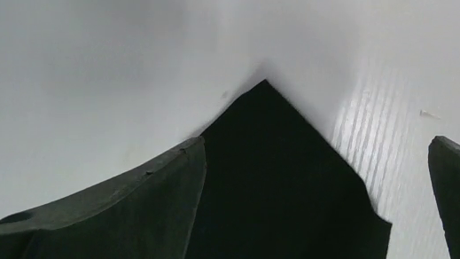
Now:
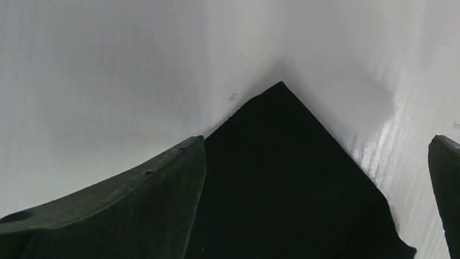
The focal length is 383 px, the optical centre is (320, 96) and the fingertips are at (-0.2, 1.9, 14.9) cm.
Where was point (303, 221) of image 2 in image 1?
[290, 204]
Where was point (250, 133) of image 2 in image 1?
[240, 126]
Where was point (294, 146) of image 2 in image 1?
[279, 137]
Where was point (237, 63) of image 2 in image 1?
[226, 65]
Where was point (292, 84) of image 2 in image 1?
[275, 82]
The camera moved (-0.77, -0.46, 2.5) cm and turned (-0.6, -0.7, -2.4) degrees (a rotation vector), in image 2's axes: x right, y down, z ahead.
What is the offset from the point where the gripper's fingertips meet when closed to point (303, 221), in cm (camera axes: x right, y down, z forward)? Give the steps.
In image 1: (290, 204)
Lens distortion: small
Corrected for the turn = (290, 204) rotated by (0.6, 0.7, 2.4) degrees = (290, 198)
Parallax in y = 198 − 221 = -23 px
Pixels from centre = 198 − 96 = 102 px
Depth = (focal length × move down − pixels from centre × move ahead) ÷ parallax = (383 × (-0.46) − 102 × 2.5) ÷ (-23) = (-176.18 − 255) ÷ (-23) = -431.18 ÷ (-23) = 18.7 cm
Right of the camera = (x − centre x) × depth ÷ focal length = (303 − 320) × 18.7 ÷ 383 = -0.8 cm
Down from the camera = (y − centre y) × depth ÷ focal length = (221 − 96) × 18.7 ÷ 383 = 6.1 cm
Offset = (right, down, depth) − fingertips = (-0.8, 6.1, 18.7) − (-0.2, 1.9, 14.9) = (-0.6, 4.2, 3.8) cm
Between the fingers? no
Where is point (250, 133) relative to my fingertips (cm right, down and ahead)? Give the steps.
In image 1: (240, 126)
Lens distortion: small
Corrected for the turn = (240, 126) rotated by (0.6, 0.7, 2.4) degrees = (244, 119)
Parallax in y = 119 − 133 = -14 px
Pixels from centre = 119 − 96 = 23 px
Depth = (focal length × move down − pixels from centre × move ahead) ÷ parallax = (383 × (-0.46) − 23 × 2.5) ÷ (-14) = (-176.18 − 57.5) ÷ (-14) = -233.68 ÷ (-14) = 16.7 cm
Right of the camera = (x − centre x) × depth ÷ focal length = (250 − 320) × 16.7 ÷ 383 = -3.1 cm
Down from the camera = (y − centre y) × depth ÷ focal length = (133 − 96) × 16.7 ÷ 383 = 1.6 cm
Offset = (right, down, depth) − fingertips = (-3.1, 1.6, 16.7) − (-0.2, 1.9, 14.9) = (-2.9, -0.3, 1.8) cm
Between the fingers? maybe
